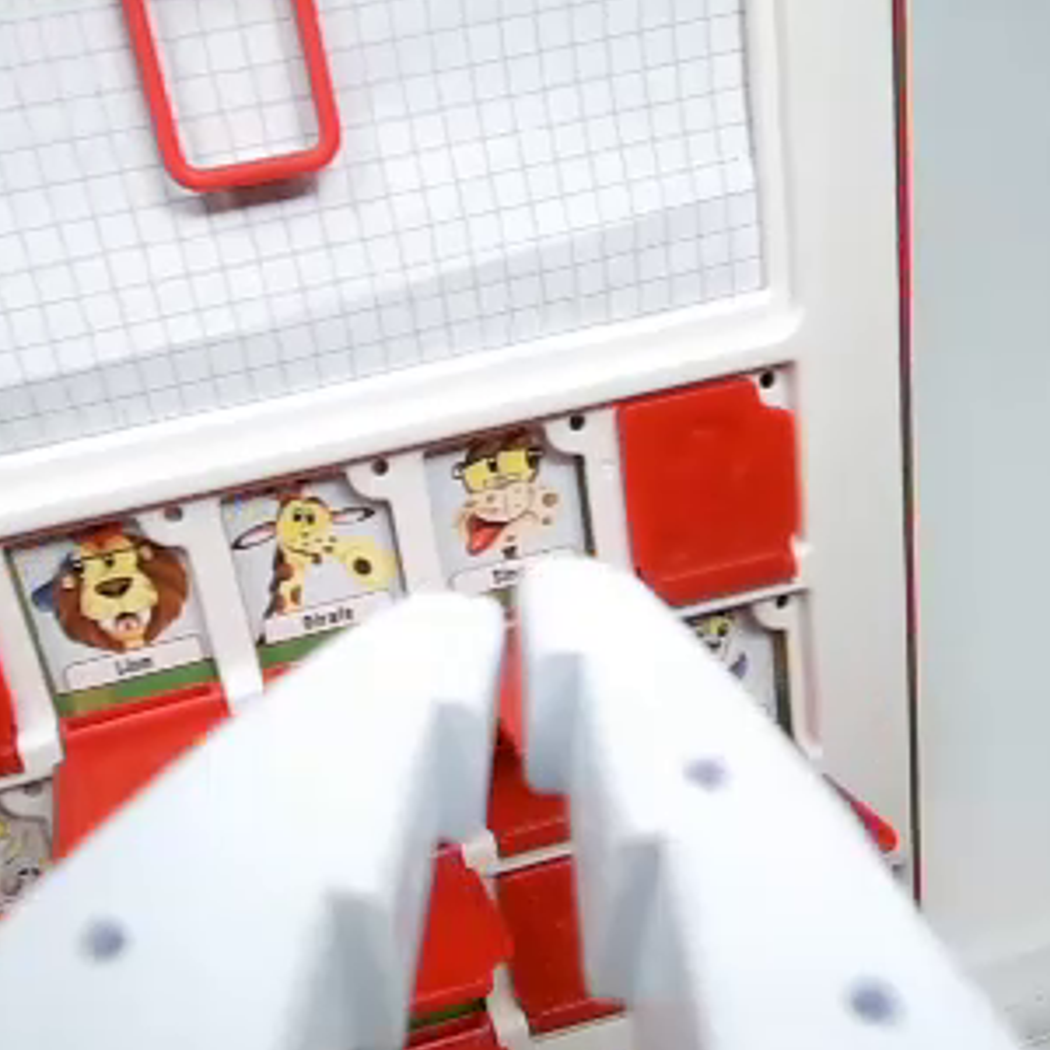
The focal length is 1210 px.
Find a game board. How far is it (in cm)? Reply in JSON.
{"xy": [848, 103], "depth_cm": 17.2}
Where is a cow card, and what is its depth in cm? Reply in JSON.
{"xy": [505, 505], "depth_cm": 19.2}
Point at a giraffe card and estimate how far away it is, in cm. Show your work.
Position in the image: (316, 554)
Endpoints: (243, 587), (396, 549)
Size in pixels = √((396 - 243)² + (587 - 549)²) = 158 px
Physical size ≈ 2.5 cm
Distance from the camera = focal length · physical size / size in pixels = 1210 · 2.5 / 158 = 19.1 cm
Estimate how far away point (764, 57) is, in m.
0.170
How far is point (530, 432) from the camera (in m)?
0.189
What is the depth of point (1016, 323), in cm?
22.8
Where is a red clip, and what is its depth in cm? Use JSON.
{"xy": [222, 33], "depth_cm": 15.5}
